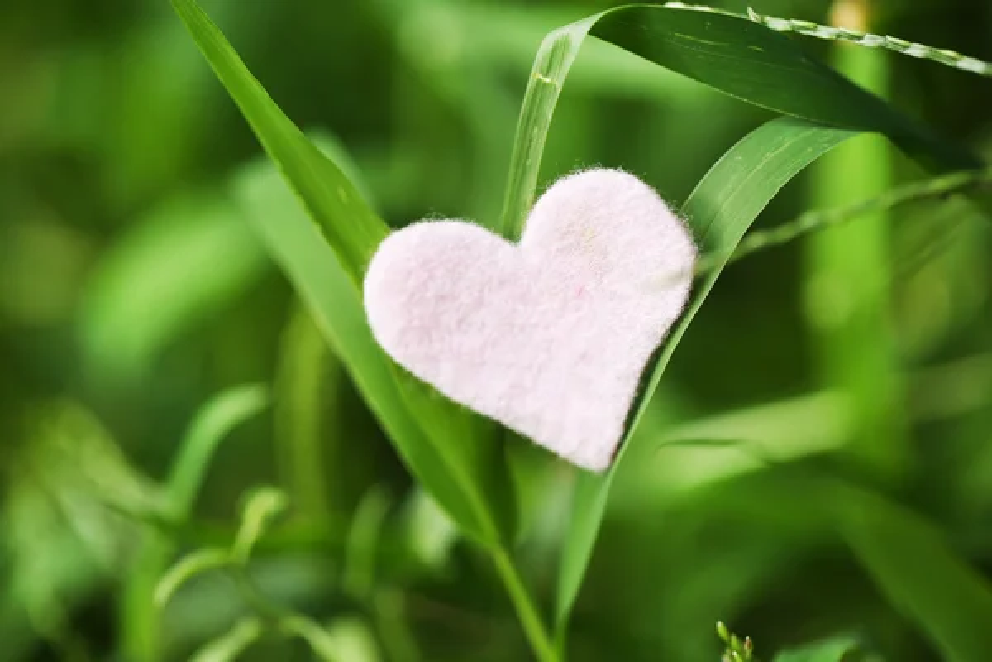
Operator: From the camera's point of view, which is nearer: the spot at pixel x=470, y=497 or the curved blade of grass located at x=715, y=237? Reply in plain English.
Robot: In the depth comparison of the spot at pixel x=470, y=497 and the curved blade of grass located at x=715, y=237, the closer one is the curved blade of grass located at x=715, y=237.
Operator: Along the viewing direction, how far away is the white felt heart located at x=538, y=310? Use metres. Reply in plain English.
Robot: The white felt heart located at x=538, y=310 has a depth from the camera of 0.193 metres.
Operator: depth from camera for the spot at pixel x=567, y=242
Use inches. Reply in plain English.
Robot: From the lens, the spot at pixel x=567, y=242 is about 7.5 inches away.
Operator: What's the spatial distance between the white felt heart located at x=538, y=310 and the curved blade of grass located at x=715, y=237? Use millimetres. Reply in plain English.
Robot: The vector from the white felt heart located at x=538, y=310 to the curved blade of grass located at x=715, y=237 has a length of 23 millimetres.
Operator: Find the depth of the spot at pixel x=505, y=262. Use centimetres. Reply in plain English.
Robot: The spot at pixel x=505, y=262 is at a depth of 19.1 centimetres.
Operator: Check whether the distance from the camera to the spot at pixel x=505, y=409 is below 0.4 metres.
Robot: Yes
